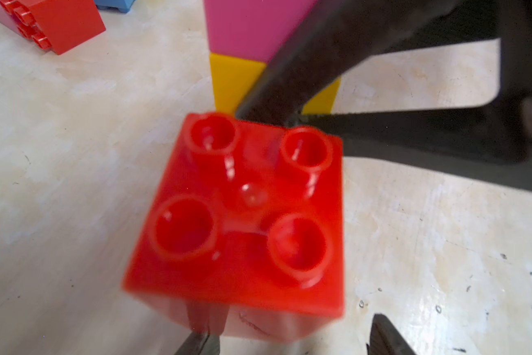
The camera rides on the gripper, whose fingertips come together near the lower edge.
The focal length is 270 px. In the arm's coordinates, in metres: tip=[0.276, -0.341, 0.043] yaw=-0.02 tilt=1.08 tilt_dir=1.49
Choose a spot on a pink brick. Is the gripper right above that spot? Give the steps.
Pink brick: pixel (255, 6)
Where the gripper would land: (282, 343)
Gap right in the picture ~ -0.015 m
Gap up in the picture ~ 0.042 m
Picture right, in the arm's axes = (cos(yaw), sin(yaw)) = (cos(-0.02), sin(-0.02)) = (1.000, -0.020)
Picture up, in the arm's axes = (-sin(yaw), cos(yaw)) = (0.020, 1.000)
Move = gap right * picture right + gap up * picture up = -0.015 * (1.000, -0.020) + 0.042 * (0.020, 1.000) = (-0.014, 0.042) m
Goal = tip + move = (0.276, -0.341) + (-0.014, 0.042) = (0.262, -0.299) m
Length of the move = sqrt((-0.014)**2 + 0.042**2) = 0.044 m
Lined up (within 0.02 m)? 0.044 >= 0.02, so no
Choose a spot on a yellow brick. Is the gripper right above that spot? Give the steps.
Yellow brick: pixel (233, 79)
Where the gripper would land: (282, 343)
Gap right in the picture ~ -0.020 m
Gap up in the picture ~ 0.043 m
Picture right, in the arm's axes = (cos(yaw), sin(yaw)) = (cos(-0.02), sin(-0.02)) = (1.000, -0.020)
Picture up, in the arm's axes = (-sin(yaw), cos(yaw)) = (0.020, 1.000)
Move = gap right * picture right + gap up * picture up = -0.020 * (1.000, -0.020) + 0.043 * (0.020, 1.000) = (-0.019, 0.043) m
Goal = tip + move = (0.276, -0.341) + (-0.019, 0.043) = (0.257, -0.298) m
Length of the move = sqrt((-0.019)**2 + 0.043**2) = 0.047 m
Lined up (within 0.02 m)? 0.047 >= 0.02, so no
